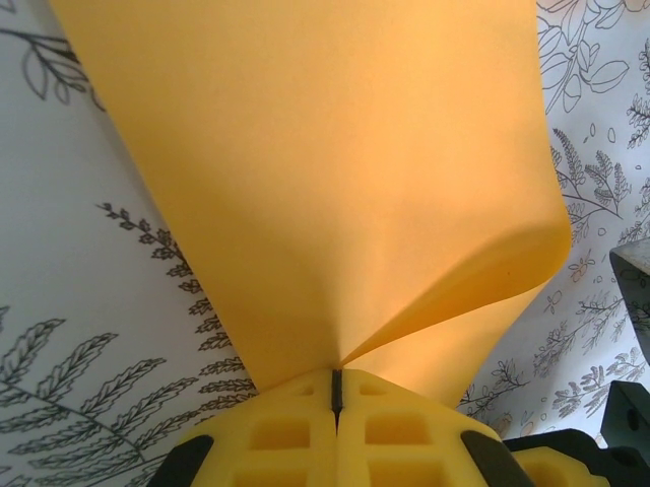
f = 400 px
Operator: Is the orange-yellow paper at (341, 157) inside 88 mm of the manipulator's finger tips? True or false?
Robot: true
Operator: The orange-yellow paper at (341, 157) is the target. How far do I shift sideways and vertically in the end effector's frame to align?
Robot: right: 1 mm and up: 53 mm
